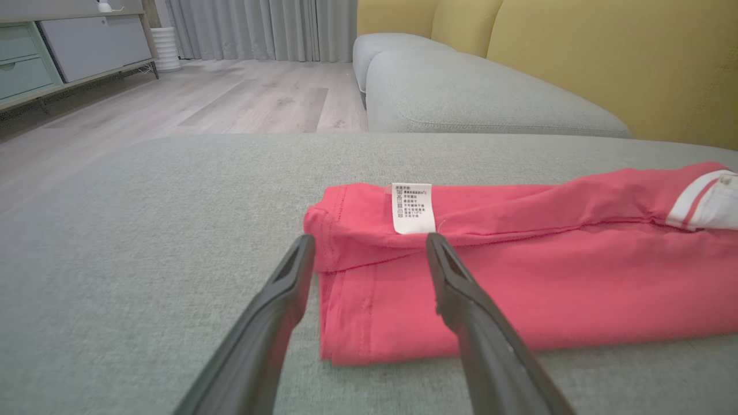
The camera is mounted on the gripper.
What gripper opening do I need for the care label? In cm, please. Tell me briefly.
2.6 centimetres
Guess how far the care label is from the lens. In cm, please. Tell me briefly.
Roughly 18.1 centimetres.
